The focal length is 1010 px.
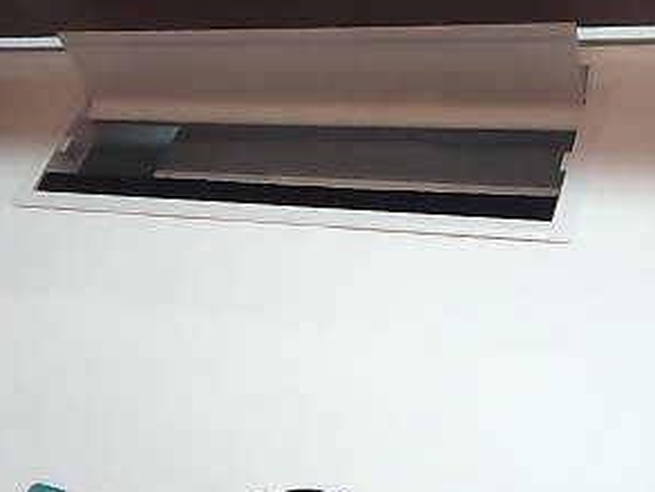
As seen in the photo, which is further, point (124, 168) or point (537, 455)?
point (124, 168)

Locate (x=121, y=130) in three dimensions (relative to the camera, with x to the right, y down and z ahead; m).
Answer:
(-0.146, -0.081, 0.742)

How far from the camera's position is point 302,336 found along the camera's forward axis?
0.570 meters

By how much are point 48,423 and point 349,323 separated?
18.6cm

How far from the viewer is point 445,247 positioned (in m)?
0.577

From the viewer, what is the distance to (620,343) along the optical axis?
0.501 metres

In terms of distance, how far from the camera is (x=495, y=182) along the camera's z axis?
0.596 m

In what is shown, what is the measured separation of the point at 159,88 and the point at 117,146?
51 millimetres

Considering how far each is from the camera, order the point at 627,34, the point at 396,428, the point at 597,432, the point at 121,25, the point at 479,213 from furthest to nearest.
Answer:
the point at 121,25 > the point at 627,34 > the point at 479,213 > the point at 396,428 > the point at 597,432

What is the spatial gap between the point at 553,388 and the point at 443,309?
80mm

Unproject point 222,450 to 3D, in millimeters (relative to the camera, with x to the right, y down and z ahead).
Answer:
(-56, 109, 540)

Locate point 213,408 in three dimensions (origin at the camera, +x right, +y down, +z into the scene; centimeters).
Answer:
(-6.3, 9.0, 56.0)

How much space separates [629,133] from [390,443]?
0.759 feet

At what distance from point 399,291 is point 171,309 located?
0.144 meters

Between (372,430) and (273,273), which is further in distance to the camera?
(273,273)

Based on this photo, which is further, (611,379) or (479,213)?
(479,213)

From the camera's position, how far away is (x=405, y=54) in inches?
24.92

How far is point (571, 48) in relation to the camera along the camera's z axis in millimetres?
584

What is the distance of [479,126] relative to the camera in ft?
2.064

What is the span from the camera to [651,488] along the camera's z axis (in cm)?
44.9

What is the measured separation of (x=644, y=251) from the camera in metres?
0.530

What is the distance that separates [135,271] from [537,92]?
0.272 meters

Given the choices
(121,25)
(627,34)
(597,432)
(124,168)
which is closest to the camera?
(597,432)
